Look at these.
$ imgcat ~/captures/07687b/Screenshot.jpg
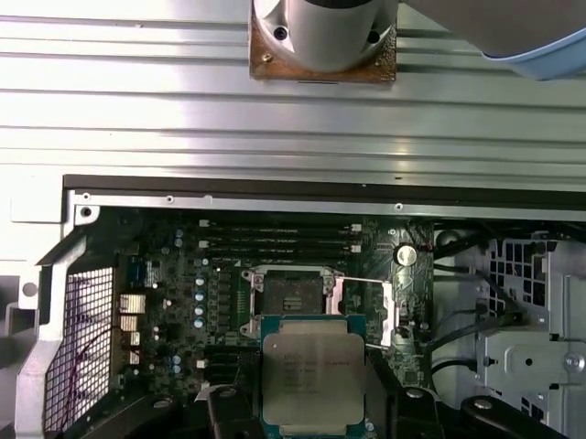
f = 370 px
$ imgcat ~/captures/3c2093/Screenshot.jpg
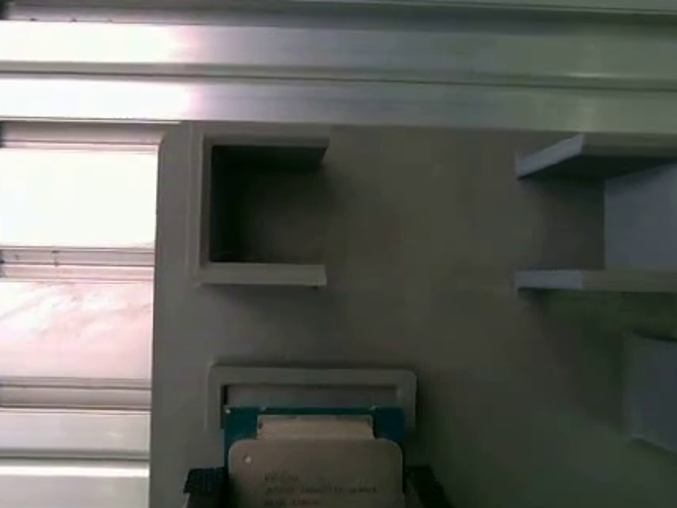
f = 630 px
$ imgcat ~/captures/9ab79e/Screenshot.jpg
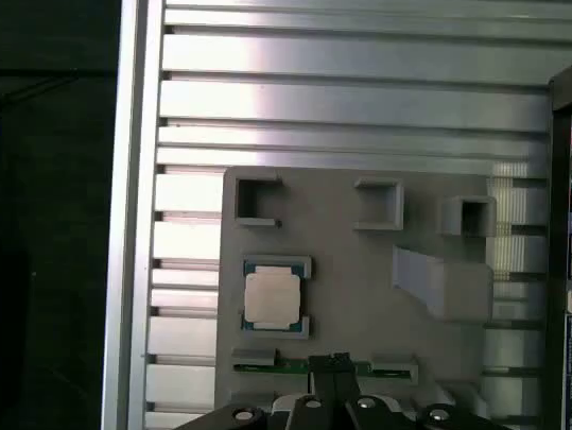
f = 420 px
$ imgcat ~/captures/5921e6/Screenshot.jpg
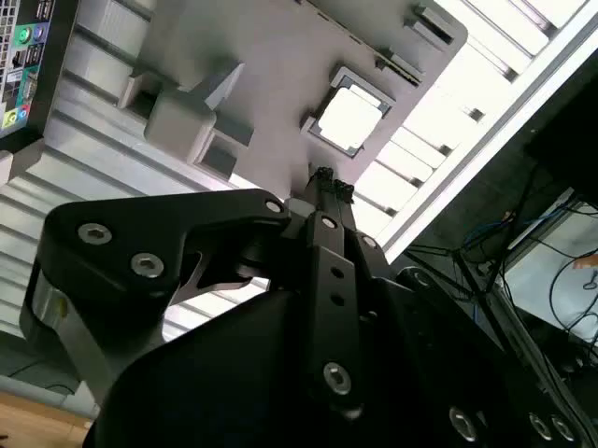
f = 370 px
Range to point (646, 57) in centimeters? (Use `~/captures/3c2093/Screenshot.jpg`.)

20.8cm.

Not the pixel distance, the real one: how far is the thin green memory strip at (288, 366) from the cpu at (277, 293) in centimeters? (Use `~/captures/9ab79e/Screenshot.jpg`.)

5.9cm.

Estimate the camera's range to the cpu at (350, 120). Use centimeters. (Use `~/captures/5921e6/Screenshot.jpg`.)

31.0cm.

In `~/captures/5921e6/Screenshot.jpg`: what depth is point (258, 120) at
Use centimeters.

32.7cm.

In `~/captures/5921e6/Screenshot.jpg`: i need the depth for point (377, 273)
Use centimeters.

11.4cm.

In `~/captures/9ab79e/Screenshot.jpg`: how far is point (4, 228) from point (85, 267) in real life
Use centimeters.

26.4cm.

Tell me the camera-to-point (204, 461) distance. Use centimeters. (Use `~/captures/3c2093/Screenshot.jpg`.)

18.0cm.

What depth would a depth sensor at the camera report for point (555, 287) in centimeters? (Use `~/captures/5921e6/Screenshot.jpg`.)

136.4cm.

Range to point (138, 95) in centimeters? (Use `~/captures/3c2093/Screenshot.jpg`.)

18.9cm.

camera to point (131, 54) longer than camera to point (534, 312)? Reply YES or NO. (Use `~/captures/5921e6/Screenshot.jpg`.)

NO.

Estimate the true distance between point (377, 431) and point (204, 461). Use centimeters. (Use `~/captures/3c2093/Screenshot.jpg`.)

5.5cm.

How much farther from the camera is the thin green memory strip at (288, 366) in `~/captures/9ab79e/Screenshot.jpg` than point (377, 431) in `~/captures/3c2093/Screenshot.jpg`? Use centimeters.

17.3cm.

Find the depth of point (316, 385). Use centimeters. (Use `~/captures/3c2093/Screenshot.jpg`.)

16.5cm.

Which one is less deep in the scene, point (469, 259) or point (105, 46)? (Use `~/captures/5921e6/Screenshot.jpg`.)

Point (105, 46).

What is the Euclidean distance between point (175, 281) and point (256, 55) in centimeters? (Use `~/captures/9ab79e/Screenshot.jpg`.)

20.3cm.

